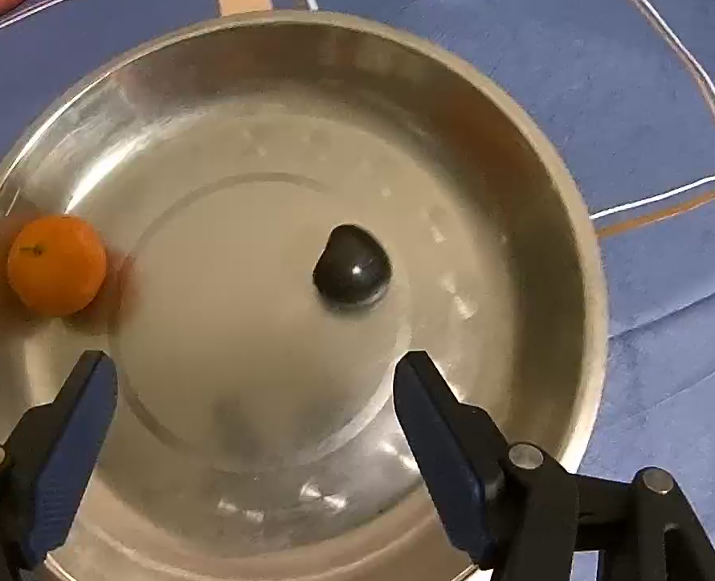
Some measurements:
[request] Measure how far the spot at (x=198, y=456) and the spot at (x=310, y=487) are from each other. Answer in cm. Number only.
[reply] 4.0
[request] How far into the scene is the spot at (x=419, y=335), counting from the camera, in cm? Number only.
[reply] 17.1
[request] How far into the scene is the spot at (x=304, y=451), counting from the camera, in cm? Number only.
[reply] 16.0
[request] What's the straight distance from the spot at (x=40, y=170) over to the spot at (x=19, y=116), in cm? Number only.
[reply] 7.0
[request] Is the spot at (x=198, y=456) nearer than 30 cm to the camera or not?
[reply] Yes
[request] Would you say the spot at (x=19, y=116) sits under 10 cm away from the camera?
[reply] No
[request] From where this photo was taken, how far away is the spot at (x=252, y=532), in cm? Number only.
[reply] 15.1
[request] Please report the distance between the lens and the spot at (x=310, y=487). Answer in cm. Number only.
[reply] 15.7
